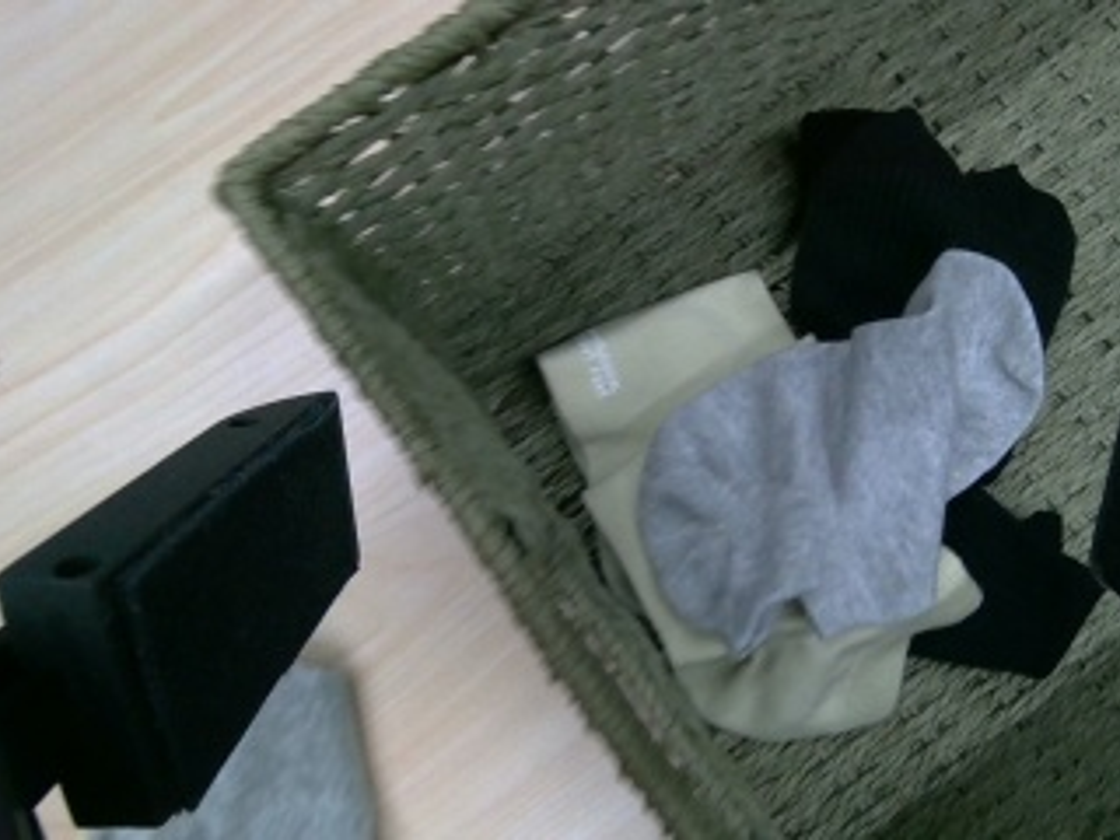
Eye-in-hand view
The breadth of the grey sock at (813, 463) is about 7.5 centimeters.
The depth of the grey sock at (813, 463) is 19.6 centimeters.
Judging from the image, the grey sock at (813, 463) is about 12.1 centimeters long.
